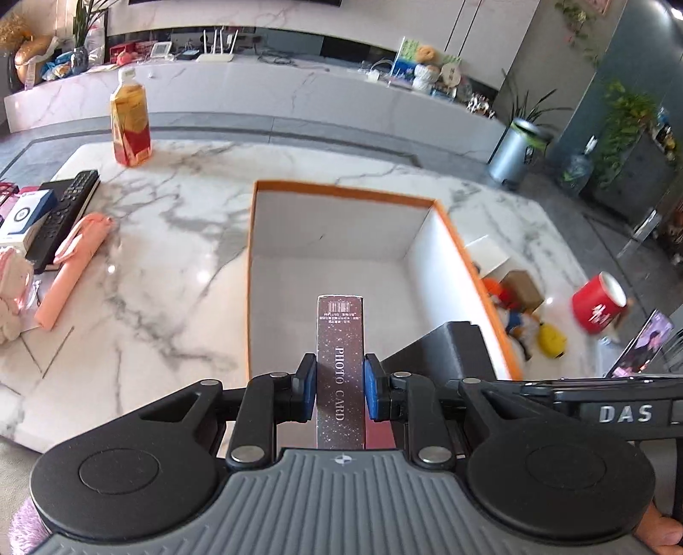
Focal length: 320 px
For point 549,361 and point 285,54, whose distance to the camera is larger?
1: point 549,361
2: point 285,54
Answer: 2
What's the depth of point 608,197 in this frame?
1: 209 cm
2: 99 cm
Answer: 1
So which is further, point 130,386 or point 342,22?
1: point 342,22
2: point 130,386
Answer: 1
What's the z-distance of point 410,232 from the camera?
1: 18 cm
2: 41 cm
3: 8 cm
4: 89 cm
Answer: 2
